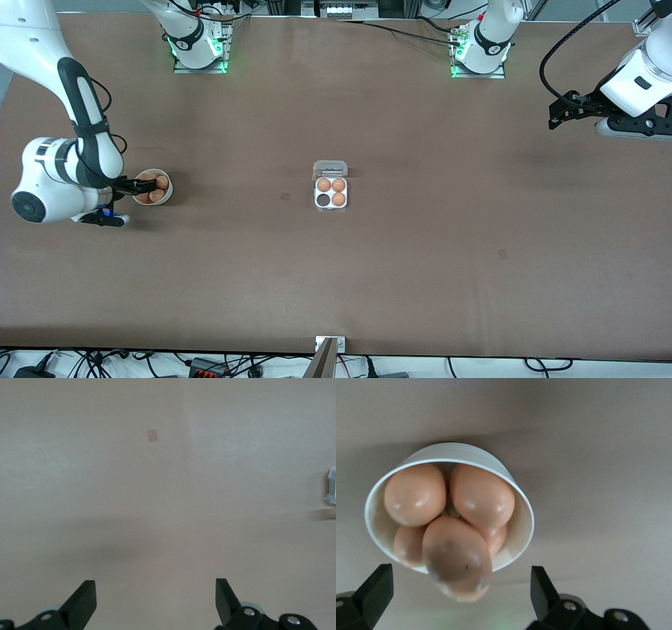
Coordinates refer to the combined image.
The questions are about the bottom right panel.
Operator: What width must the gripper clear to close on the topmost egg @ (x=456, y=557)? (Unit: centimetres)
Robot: 4.0 centimetres
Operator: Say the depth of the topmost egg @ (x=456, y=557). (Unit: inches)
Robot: It's 5.6 inches away.
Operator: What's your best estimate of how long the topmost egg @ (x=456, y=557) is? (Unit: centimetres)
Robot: I make the topmost egg @ (x=456, y=557) about 5.8 centimetres.
